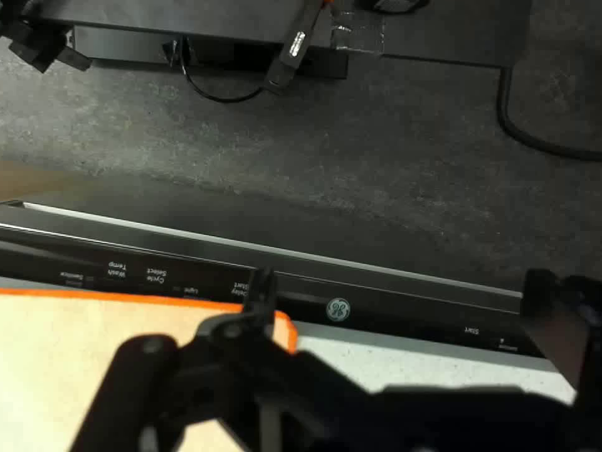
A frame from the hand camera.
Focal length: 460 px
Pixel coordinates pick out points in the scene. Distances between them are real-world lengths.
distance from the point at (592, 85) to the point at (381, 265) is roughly 42.1 inches
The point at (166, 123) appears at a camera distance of 46.0 inches.
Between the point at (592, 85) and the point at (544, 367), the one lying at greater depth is the point at (592, 85).
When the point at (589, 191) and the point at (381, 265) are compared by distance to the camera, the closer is the point at (381, 265).
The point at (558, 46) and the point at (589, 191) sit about 16.1 inches from each other.
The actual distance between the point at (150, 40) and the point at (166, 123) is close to 7.7 inches.
